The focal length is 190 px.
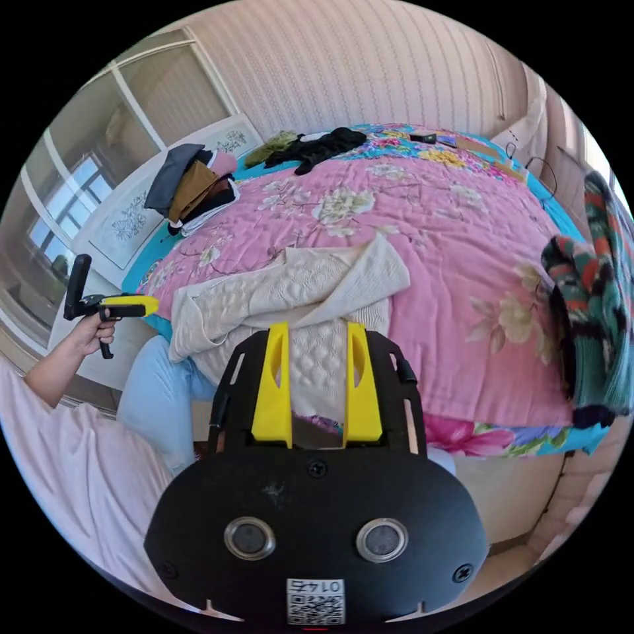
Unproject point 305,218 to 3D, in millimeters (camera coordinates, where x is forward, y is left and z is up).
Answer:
(440, 34, 277)

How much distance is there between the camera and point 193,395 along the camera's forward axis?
1.640 feet

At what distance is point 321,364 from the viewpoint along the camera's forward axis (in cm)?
26.4

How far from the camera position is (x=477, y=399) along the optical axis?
0.622 ft

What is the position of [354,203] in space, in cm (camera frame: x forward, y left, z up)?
(41.4, -9.3, 30.9)

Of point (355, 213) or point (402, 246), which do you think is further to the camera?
point (355, 213)

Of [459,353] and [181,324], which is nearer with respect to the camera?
[459,353]

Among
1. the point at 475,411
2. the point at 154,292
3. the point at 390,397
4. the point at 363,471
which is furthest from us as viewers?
the point at 154,292

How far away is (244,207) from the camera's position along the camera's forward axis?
588mm

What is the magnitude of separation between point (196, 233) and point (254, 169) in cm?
64.8

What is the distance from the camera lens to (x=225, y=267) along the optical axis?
0.43 metres

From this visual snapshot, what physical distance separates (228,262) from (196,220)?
44.4 cm

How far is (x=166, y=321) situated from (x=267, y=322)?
0.40m

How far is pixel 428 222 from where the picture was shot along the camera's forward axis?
13.07 inches

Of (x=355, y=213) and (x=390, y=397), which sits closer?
(x=390, y=397)

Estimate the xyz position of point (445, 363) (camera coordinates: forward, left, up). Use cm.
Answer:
(21.8, -17.5, -5.3)

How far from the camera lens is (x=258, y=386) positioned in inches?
2.96

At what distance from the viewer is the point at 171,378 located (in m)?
0.40

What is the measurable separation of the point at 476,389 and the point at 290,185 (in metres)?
0.78

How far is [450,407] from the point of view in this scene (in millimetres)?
202

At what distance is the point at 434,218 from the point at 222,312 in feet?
1.68

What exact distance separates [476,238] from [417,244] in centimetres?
14.7

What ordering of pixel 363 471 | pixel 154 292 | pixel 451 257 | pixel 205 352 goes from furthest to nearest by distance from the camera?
pixel 154 292, pixel 205 352, pixel 451 257, pixel 363 471
